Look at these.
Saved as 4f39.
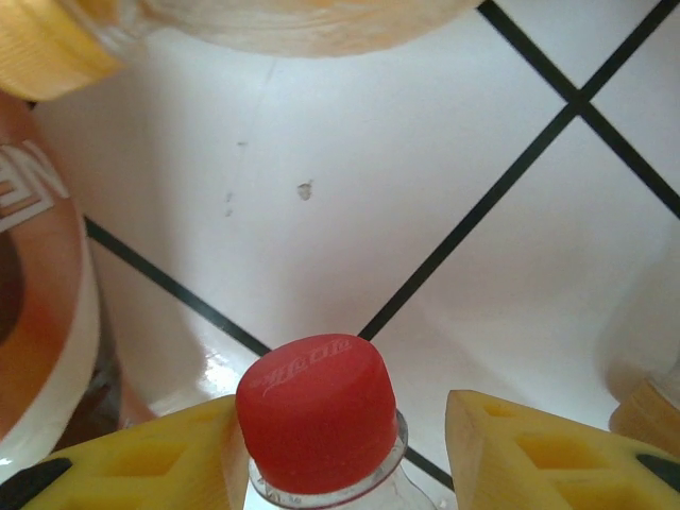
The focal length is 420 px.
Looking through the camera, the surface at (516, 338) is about 5 inches away.
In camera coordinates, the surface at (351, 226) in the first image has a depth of 4 inches.
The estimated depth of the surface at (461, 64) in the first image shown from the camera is 4 inches.
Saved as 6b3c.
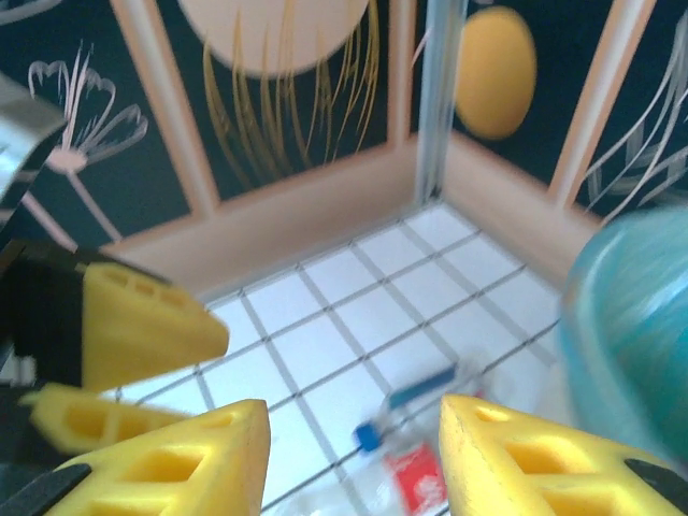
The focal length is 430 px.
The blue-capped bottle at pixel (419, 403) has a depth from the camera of 20 inches.
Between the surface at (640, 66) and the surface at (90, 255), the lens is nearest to the surface at (90, 255).
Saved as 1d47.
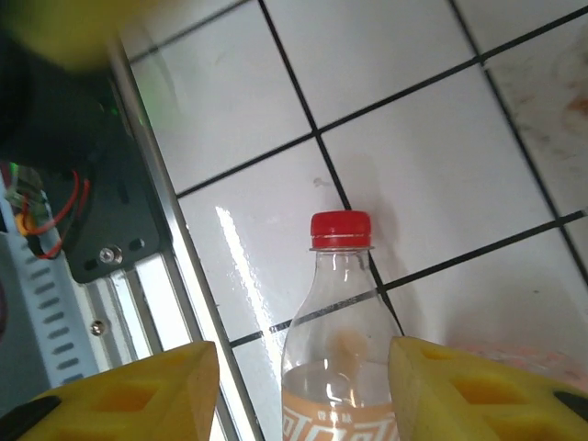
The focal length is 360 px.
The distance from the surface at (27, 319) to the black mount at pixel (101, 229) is 4 inches.
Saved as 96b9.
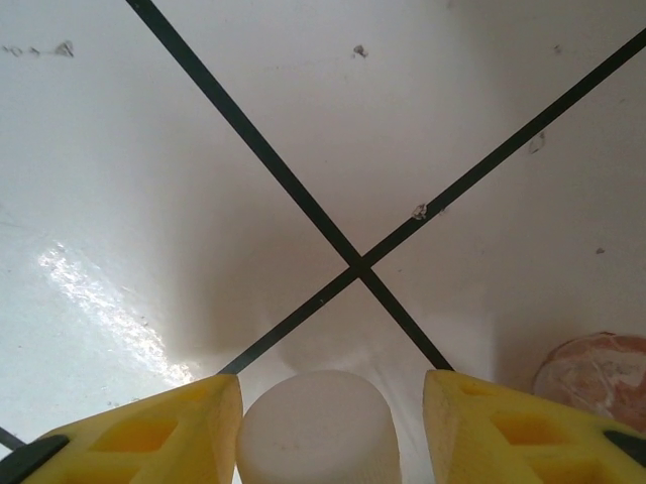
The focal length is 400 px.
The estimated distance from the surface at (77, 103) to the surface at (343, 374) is 3 inches.
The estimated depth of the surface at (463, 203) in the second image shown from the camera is 31 inches.
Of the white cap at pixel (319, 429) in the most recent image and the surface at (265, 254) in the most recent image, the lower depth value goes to the white cap at pixel (319, 429) in the most recent image.
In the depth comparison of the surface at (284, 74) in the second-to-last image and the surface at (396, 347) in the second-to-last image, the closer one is the surface at (396, 347) in the second-to-last image.
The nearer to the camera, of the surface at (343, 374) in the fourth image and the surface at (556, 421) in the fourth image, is the surface at (556, 421) in the fourth image.
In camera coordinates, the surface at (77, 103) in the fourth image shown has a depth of 3 inches.
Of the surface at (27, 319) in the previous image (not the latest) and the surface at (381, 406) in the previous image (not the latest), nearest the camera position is the surface at (381, 406) in the previous image (not the latest).
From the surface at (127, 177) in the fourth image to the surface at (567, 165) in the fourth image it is 4 inches.
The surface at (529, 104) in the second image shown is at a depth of 23 inches.
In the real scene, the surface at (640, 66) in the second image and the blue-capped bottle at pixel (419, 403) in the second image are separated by 18 inches, point to point.
